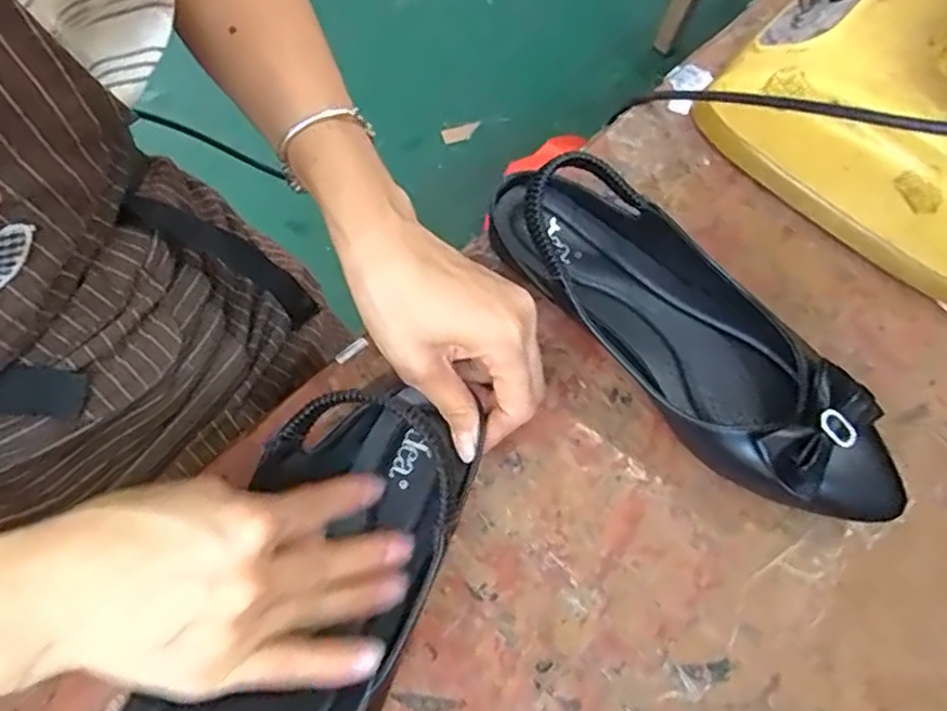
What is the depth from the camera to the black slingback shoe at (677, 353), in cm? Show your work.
Edges: (505, 179), (893, 520)
Real span parallel to the image plane ~ 27.3 cm
Apparent span = sqrt((893 - 505)**2 + (520 - 179)**2) = 517 px
Focal length ~ 670 px
Depth = focal length * real span / apparent span = 670 * 27.3 / 517 = 35.4 cm
